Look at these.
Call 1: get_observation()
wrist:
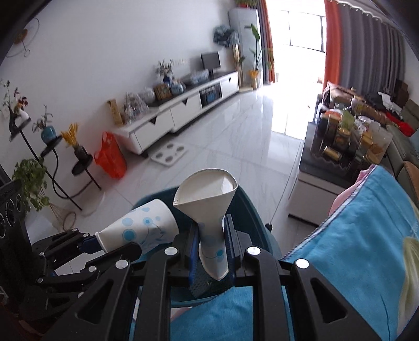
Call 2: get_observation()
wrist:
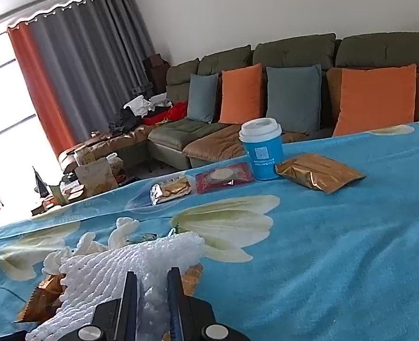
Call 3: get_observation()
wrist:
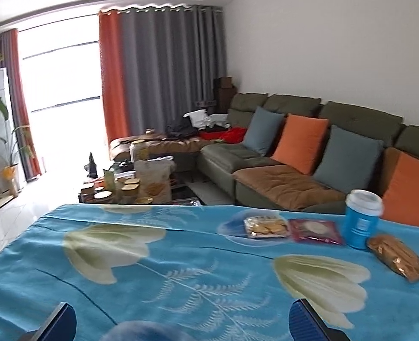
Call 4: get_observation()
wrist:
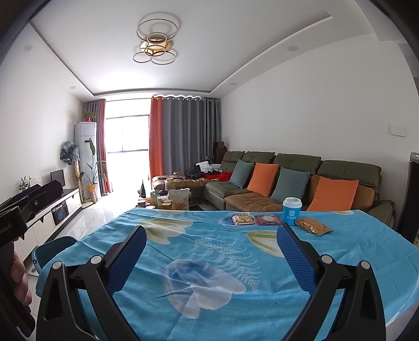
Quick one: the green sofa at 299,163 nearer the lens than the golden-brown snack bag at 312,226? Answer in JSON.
{"result": false}
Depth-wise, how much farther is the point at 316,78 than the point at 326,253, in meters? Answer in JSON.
{"result_m": 1.08}
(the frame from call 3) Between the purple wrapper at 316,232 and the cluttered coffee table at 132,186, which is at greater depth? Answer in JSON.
{"result": "cluttered coffee table"}
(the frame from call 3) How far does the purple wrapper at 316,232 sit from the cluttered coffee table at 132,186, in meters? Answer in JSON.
{"result_m": 0.86}
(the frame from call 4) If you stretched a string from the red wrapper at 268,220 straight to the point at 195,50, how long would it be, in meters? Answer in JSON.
{"result_m": 2.43}
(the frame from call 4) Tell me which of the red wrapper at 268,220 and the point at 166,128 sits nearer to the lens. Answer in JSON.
{"result": "red wrapper at 268,220"}
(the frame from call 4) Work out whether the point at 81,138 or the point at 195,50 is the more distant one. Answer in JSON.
{"result": "point at 81,138"}
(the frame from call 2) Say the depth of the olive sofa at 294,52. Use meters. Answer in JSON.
{"result_m": 1.59}
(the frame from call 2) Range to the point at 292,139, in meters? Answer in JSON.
{"result_m": 1.41}
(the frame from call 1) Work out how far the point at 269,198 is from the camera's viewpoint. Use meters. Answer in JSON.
{"result_m": 1.01}
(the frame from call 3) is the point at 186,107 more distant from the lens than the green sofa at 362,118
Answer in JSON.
{"result": true}
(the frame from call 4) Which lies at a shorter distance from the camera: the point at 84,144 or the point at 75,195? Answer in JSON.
{"result": "point at 75,195"}
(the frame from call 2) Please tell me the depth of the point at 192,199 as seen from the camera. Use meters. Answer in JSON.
{"result_m": 0.39}
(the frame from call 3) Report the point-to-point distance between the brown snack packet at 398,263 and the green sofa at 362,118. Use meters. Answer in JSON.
{"result_m": 1.53}
